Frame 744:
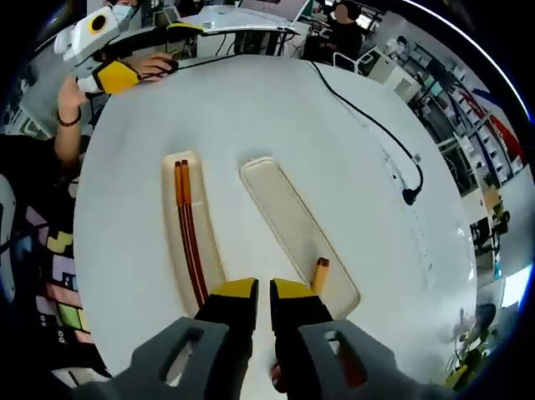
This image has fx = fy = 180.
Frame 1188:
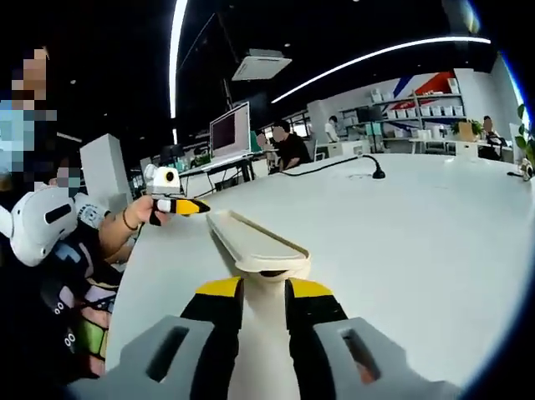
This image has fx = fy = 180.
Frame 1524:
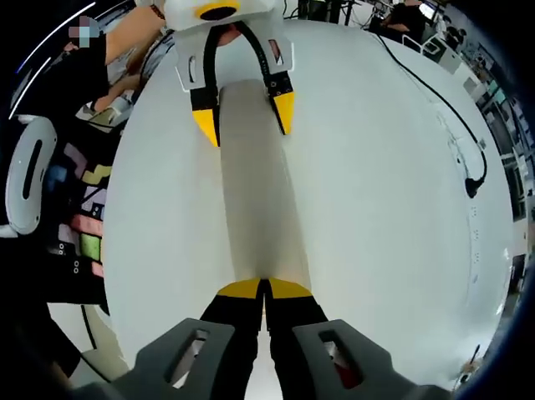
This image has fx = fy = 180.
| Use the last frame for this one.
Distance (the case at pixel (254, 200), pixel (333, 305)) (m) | 0.122 |
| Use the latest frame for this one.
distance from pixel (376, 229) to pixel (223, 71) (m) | 0.305 |
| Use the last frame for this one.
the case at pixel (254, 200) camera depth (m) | 0.140 |
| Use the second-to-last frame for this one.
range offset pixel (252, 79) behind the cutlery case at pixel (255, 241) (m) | 2.919 |
